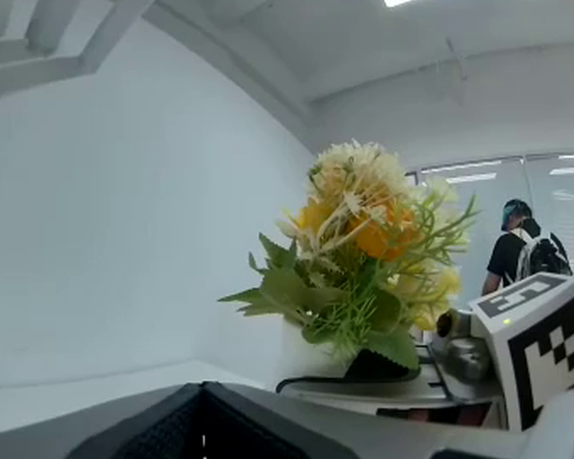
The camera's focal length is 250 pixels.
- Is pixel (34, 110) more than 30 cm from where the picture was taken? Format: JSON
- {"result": true}
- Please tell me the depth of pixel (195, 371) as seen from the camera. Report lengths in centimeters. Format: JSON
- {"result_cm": 99.5}
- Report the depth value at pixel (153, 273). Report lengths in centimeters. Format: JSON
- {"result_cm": 97.7}
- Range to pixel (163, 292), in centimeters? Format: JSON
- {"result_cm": 101.1}
